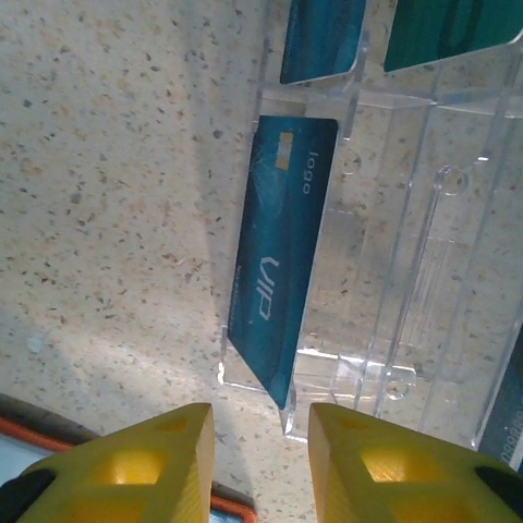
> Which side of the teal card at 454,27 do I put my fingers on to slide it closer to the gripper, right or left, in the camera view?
right
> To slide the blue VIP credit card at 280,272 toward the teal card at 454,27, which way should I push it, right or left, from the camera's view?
right
